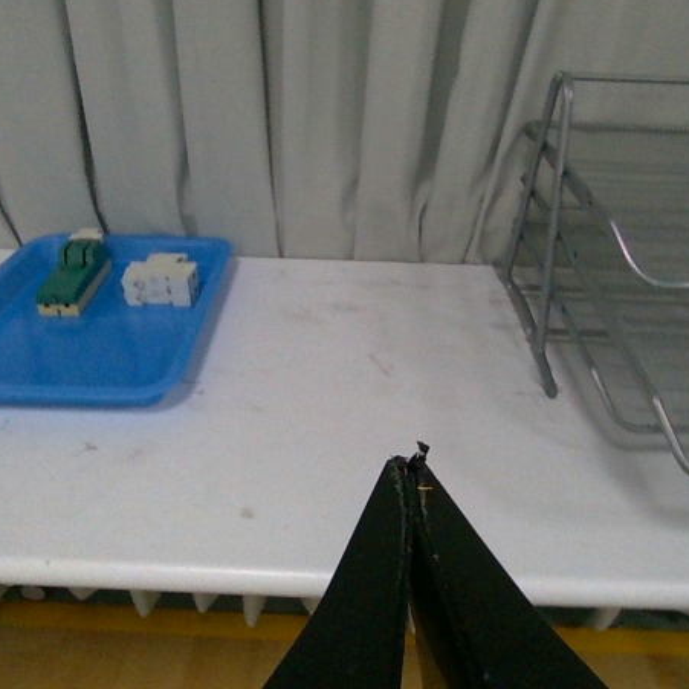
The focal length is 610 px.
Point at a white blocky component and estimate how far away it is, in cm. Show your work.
Position in the image: (167, 277)
Edge pixels: (122, 280), (197, 280)
Apparent span = 197 − 122 = 75 px
Actual span ≈ 8.2 cm
Distance = focal length × actual span ÷ apparent span = 610 × 8.2 ÷ 75 = 66.7 cm
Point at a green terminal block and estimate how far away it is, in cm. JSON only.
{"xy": [83, 269], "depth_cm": 68.8}
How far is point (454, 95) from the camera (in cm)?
64.5
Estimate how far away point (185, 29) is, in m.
0.611
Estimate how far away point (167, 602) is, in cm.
117.4
